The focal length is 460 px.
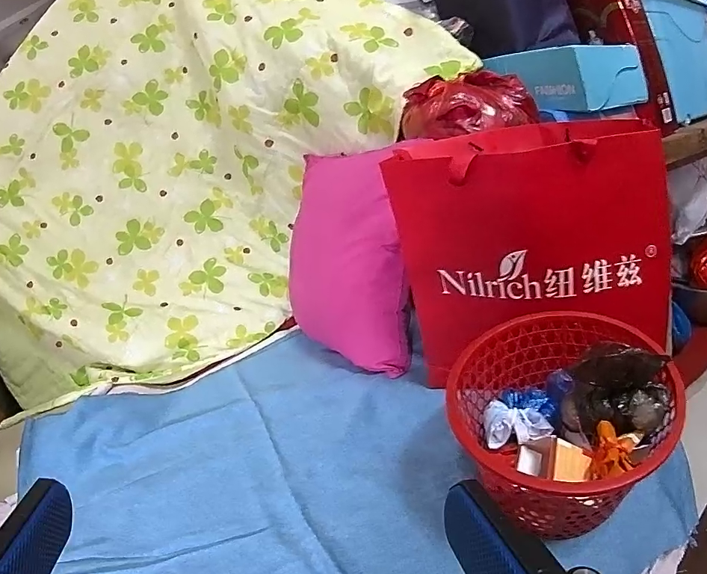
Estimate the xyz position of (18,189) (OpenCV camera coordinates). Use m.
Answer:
(-0.890, -0.308, 0.995)

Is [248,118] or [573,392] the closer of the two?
[573,392]

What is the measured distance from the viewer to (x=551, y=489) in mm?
298

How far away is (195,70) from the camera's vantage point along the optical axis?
43.51 inches

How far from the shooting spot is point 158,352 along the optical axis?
3.363ft

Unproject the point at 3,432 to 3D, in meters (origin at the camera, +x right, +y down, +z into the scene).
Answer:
(-0.831, 0.332, 0.823)

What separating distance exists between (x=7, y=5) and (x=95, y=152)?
309.3 centimetres

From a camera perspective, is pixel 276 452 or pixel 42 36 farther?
pixel 42 36

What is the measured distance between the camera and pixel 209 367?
1019 millimetres

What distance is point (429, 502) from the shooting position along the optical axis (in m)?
0.462

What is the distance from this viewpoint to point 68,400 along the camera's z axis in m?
0.845

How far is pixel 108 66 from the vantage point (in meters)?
1.041

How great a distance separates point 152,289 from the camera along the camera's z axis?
111.9 cm

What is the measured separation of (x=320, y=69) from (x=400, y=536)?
816 millimetres

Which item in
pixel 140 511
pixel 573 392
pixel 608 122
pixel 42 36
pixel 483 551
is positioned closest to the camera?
pixel 483 551

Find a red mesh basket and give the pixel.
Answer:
(503, 365)

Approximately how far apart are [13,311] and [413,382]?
1.061 m

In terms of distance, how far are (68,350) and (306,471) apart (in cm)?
88.5

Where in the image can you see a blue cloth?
[256, 514]
